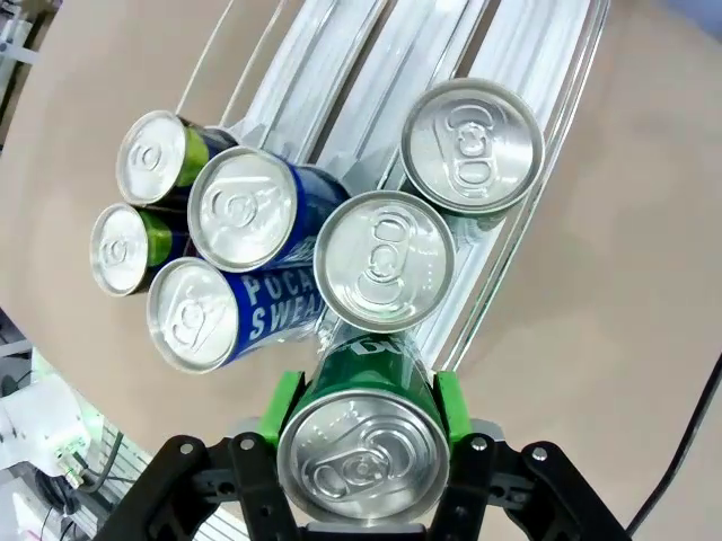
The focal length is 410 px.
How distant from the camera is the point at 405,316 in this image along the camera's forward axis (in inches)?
5.86

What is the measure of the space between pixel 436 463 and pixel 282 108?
278mm

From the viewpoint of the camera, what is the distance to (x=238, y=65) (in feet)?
1.017

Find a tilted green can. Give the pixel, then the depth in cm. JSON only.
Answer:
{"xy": [363, 457], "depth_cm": 10.4}

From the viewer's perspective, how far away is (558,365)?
26.5 centimetres

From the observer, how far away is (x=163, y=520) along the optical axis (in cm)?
7.8

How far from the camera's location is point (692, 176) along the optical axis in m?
0.226

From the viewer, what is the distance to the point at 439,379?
137 mm

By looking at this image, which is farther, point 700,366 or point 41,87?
point 41,87

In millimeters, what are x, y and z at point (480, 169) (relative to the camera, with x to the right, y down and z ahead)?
(43, -40, 139)

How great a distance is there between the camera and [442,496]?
83mm

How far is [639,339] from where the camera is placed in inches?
9.76

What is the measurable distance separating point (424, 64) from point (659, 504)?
41.7 cm

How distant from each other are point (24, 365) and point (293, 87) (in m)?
2.274

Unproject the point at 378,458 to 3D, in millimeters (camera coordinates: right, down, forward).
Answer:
(5, 49, 105)

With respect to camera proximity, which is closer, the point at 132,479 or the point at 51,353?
the point at 51,353

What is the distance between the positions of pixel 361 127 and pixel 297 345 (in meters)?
0.173

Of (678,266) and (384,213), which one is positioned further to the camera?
(678,266)
